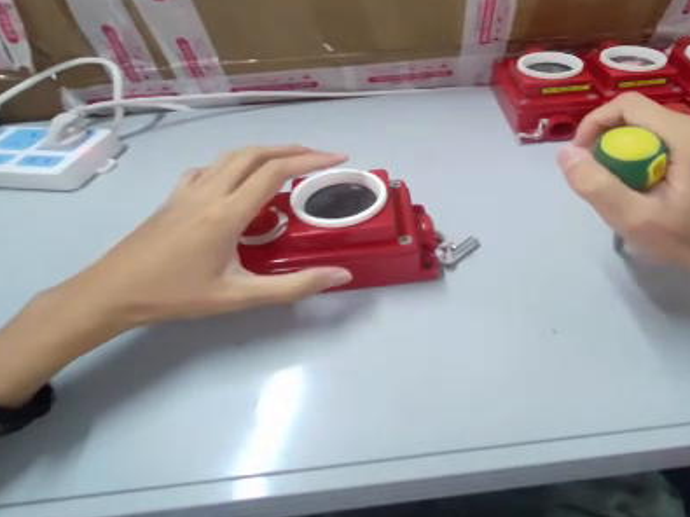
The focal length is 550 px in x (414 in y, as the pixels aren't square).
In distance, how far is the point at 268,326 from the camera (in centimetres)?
33.9

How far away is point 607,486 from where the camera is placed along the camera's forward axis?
0.488 meters

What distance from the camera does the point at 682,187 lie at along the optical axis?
210 mm

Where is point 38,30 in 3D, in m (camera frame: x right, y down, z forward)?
(-0.269, -0.257, 0.463)

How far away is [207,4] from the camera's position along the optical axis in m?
0.413

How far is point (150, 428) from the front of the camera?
1.028 feet

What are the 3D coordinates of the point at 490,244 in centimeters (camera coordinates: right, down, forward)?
(9.4, -1.1, 35.8)

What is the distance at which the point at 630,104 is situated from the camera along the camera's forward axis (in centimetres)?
21.5

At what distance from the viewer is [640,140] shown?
20.6 centimetres

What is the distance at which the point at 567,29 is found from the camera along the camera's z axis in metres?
0.428

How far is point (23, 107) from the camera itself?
607 millimetres
